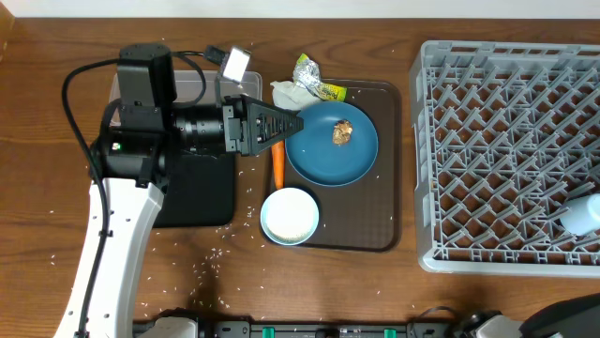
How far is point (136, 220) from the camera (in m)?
0.439
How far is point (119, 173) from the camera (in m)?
0.450
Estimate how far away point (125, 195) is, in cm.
44.2
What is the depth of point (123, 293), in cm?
42.1
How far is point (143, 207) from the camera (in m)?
0.447
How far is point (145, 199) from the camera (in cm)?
44.7
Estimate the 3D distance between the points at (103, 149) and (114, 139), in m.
0.016
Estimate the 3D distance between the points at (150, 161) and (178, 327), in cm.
31.1
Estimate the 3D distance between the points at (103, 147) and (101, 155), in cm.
0.9
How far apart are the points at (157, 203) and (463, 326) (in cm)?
55.0
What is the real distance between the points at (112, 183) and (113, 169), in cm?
1.6
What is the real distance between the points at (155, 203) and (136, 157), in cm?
5.3
